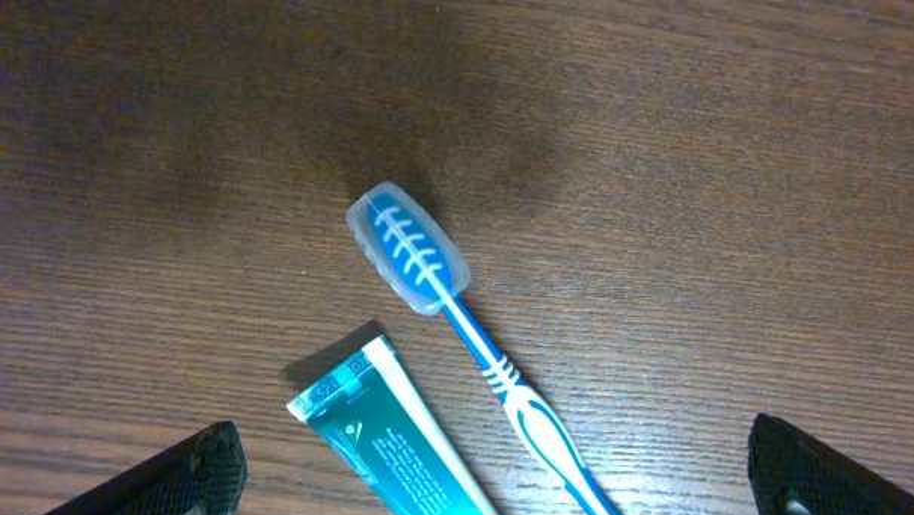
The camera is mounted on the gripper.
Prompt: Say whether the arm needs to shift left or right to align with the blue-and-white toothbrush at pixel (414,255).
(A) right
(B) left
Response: B

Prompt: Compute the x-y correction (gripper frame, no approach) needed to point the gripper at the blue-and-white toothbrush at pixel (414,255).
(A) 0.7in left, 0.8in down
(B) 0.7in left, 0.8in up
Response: B

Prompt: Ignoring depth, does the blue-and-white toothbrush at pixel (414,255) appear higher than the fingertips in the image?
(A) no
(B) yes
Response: B

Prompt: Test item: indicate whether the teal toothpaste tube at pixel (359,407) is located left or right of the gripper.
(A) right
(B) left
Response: B

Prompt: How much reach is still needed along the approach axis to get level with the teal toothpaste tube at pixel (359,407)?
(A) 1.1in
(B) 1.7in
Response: B

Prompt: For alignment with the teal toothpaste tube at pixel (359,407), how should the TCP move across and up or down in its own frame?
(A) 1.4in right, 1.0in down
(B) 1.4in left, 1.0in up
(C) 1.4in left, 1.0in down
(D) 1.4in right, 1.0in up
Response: C

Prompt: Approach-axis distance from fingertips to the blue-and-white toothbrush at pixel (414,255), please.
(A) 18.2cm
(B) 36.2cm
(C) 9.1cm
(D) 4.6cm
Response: D

